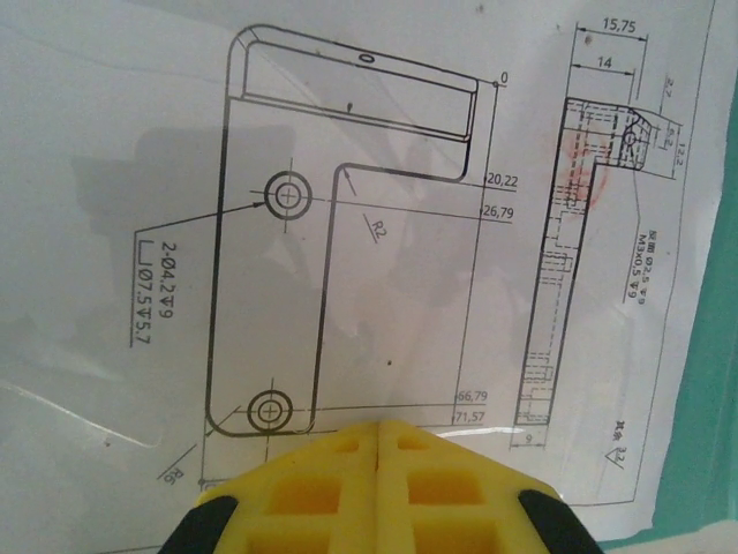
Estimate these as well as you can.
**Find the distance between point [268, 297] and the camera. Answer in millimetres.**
82 mm

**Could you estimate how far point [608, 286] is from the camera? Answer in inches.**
4.2 in

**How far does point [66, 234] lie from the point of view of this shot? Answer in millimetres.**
71 mm

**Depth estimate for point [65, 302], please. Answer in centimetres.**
7.2 cm

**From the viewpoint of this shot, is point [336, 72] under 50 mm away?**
no

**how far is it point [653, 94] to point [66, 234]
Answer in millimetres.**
121 mm

